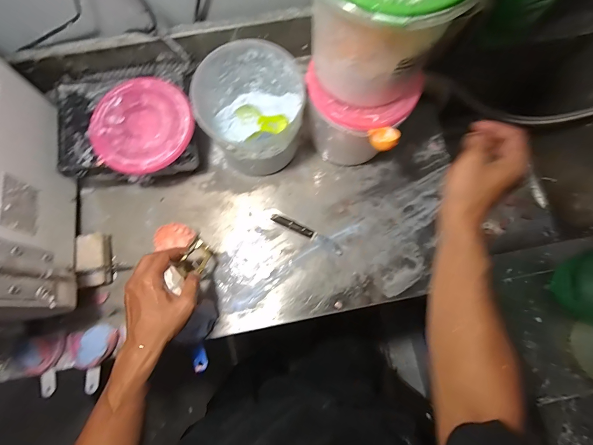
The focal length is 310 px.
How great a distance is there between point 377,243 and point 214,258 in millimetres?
290

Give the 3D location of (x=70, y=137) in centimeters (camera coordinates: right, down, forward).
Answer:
(-35.5, -13.5, 48.3)

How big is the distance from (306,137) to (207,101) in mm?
188

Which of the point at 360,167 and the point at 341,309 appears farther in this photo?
the point at 360,167

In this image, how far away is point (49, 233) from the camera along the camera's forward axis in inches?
17.85

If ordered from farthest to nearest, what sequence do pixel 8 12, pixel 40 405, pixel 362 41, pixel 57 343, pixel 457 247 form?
pixel 40 405, pixel 57 343, pixel 8 12, pixel 457 247, pixel 362 41

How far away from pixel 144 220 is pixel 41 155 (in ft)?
0.563

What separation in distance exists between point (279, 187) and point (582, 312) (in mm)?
545

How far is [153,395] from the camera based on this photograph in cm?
108.5

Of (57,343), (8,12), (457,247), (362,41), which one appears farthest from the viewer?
(57,343)

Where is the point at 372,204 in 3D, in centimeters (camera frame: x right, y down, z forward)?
(14.0, -3.2, 56.0)

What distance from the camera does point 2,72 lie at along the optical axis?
1.312 feet

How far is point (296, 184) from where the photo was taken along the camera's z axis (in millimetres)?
571

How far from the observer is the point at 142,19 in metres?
0.496

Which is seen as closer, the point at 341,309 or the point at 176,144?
the point at 176,144

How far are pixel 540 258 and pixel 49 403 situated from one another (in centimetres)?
180.4

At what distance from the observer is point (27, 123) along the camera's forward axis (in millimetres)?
434

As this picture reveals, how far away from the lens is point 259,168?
22.31 inches

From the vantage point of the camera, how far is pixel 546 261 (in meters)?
0.544

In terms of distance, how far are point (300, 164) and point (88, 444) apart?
48.5cm

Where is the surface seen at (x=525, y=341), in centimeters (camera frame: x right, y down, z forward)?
(38.4, 20.0, 51.3)

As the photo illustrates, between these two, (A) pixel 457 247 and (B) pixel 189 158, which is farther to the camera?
(B) pixel 189 158

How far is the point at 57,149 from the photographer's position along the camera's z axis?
0.474 m
